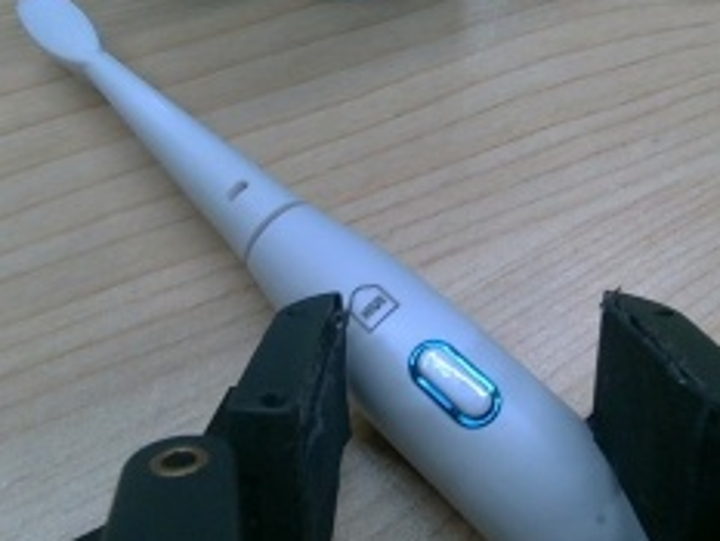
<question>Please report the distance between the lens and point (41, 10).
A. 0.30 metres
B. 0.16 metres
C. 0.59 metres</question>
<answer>B. 0.16 metres</answer>
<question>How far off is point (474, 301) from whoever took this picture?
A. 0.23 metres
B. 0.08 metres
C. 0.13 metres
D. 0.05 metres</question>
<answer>C. 0.13 metres</answer>
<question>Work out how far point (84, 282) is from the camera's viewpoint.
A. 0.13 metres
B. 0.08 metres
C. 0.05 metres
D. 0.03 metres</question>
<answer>A. 0.13 metres</answer>
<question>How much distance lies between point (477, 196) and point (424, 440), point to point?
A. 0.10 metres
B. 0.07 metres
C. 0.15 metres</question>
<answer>B. 0.07 metres</answer>
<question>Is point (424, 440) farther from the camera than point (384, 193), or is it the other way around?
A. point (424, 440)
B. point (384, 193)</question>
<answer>B. point (384, 193)</answer>
